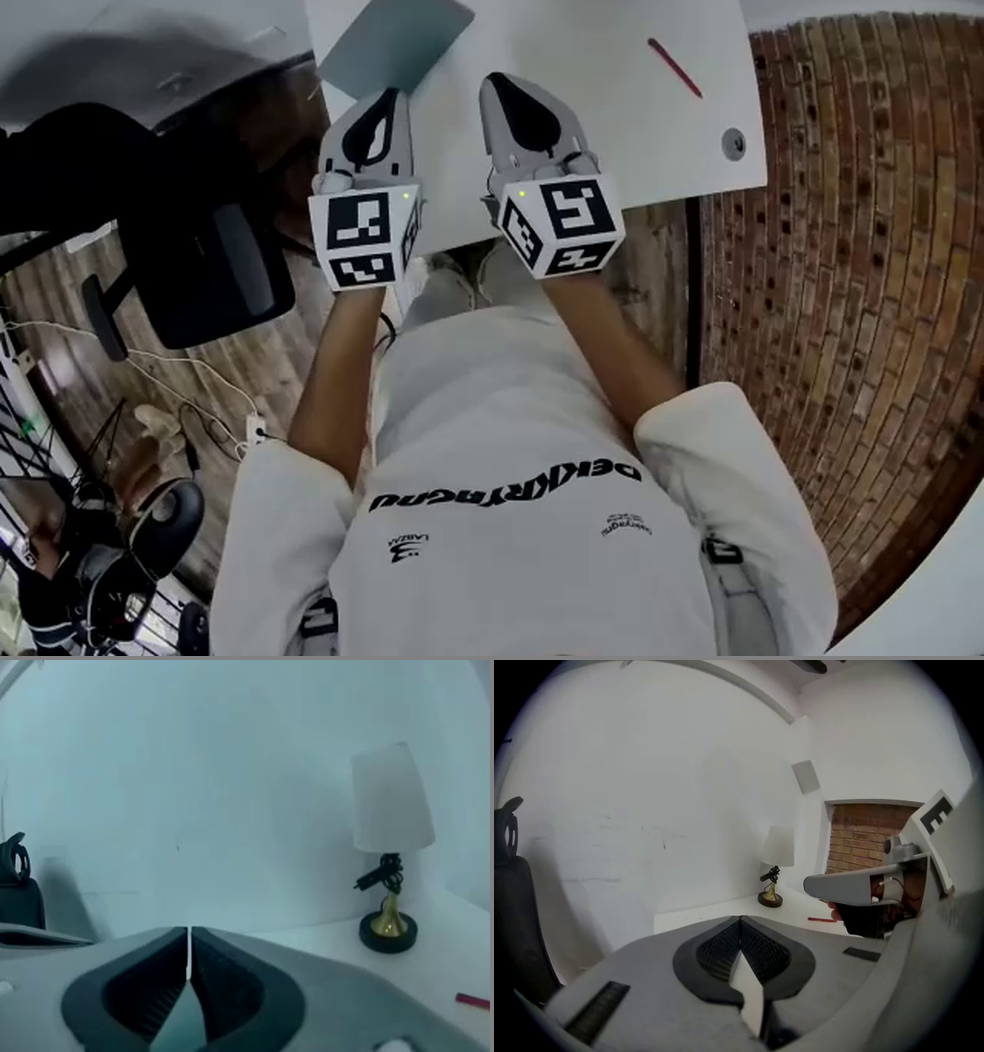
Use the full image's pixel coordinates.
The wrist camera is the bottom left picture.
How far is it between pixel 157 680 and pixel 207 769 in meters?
0.338

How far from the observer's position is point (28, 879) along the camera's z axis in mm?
354

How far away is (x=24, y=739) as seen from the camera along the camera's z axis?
1.412ft

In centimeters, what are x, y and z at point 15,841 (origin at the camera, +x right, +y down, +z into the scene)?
(-70.1, -1.7, 34.1)

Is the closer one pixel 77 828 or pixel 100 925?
pixel 77 828

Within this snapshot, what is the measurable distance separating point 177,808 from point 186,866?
0.520 feet

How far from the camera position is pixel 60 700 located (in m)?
0.397

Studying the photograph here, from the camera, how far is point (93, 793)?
1.562 ft

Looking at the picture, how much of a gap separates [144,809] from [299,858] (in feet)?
1.409

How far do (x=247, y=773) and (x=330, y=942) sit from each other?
440 millimetres

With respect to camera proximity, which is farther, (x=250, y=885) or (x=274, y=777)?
(x=250, y=885)

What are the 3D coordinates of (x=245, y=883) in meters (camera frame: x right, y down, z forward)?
(0.001, 0.069, 0.508)

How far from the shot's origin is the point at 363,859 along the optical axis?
0.480m

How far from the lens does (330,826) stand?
0.467 meters

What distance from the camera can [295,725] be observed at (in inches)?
16.59

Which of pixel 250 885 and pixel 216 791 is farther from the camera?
pixel 250 885

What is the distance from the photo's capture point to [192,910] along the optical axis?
0.533m

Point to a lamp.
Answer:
(389,845)
